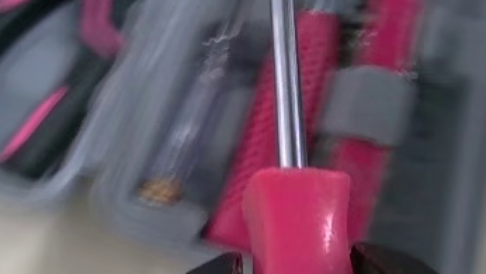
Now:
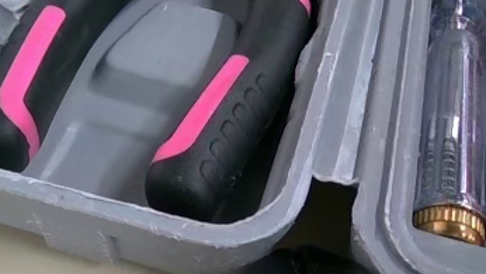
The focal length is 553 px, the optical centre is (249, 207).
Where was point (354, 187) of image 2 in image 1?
[104, 167]
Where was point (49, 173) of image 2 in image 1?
out of view
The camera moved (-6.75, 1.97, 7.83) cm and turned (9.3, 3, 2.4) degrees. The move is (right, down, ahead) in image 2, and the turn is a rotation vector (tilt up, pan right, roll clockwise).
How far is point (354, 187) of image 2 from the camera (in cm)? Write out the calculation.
Same point in image 1: (104, 167)
Lens distortion: small
Without the rotation = (104, 167) rotated by (-9.3, -3, -2.4) degrees = (72, 264)
Shift in x = 72 - 354 = -282 px
Pixels from centre = 72 - 249 = -177 px
Depth = (focal length * move right - pixels from centre * move ahead) / shift = (553 * (-6.75) - (-177) * 7.83) / (-282) = (-3732.75 - (-1385.91)) / (-282) = -2346.84 / (-282) = 8.3 cm
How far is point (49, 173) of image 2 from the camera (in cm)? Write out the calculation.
Same point in image 1: out of view, so can't triangulate
Estimated depth: about 9.8 cm
